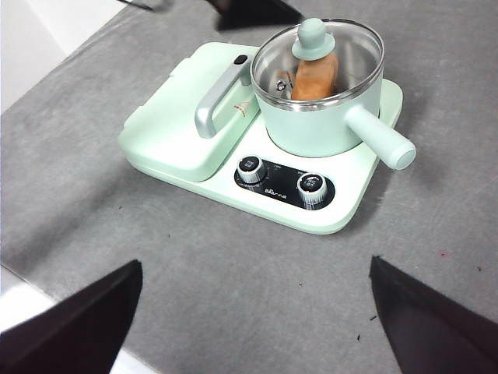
For alignment with the potato at x=314, y=75, the direction of travel is right.
Seen from the wrist camera, the potato at x=314, y=75 sits off the gripper axis vertically, at 1.7 inches up.
